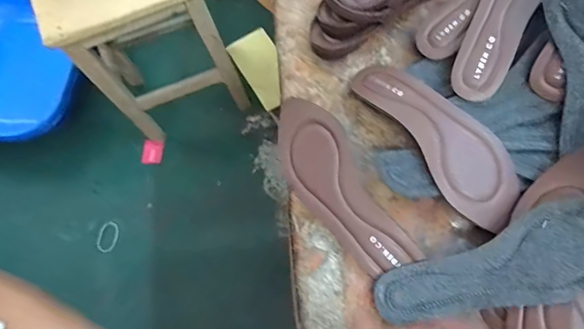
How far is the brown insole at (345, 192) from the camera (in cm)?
44.1
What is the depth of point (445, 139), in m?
0.438
